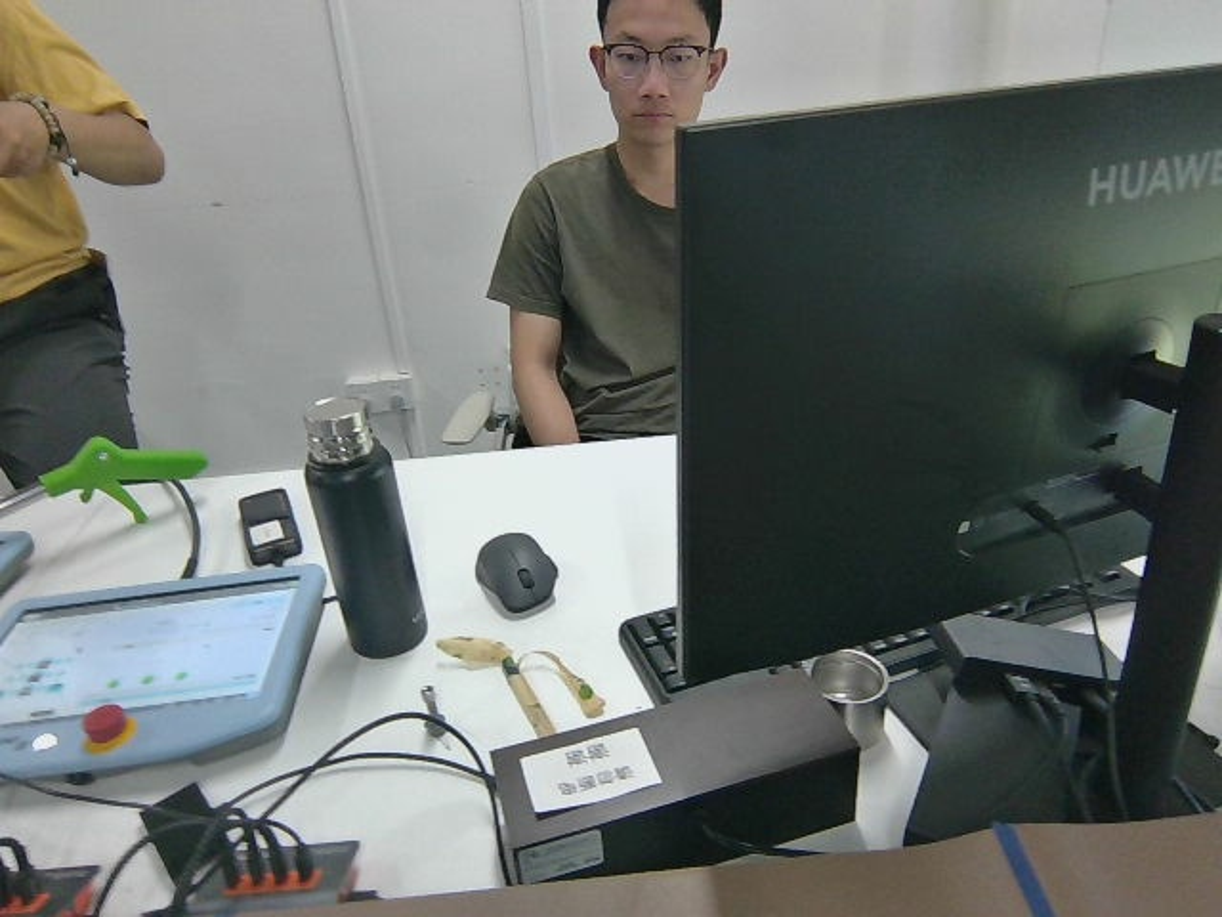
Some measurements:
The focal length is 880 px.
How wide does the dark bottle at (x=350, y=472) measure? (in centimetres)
about 6.5 cm
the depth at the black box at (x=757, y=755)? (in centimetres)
about 55.9 cm
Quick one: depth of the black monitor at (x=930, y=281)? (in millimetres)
about 432 mm
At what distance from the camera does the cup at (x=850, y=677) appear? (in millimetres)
about 657 mm
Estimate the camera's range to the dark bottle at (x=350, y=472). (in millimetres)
about 694 mm
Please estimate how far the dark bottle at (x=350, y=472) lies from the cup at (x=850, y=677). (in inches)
about 16.3 in
